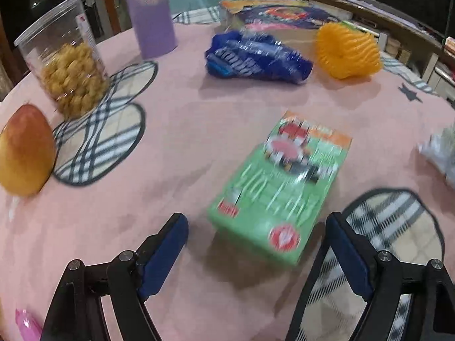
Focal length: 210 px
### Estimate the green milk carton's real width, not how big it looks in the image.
0.05 m

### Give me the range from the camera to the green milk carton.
0.10 m

